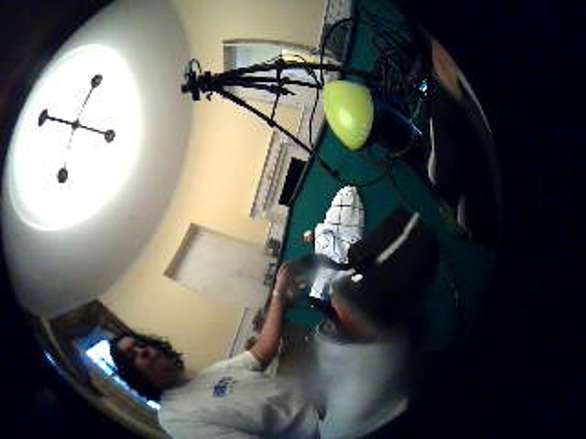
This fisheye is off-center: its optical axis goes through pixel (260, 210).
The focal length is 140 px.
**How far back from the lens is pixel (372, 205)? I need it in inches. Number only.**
12.1

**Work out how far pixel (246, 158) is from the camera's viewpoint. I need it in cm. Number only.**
307.6

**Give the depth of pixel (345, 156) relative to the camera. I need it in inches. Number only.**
21.2

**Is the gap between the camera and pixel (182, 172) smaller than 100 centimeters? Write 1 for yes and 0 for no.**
0

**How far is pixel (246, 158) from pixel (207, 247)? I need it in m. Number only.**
2.187

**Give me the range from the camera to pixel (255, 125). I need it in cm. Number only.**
302.5

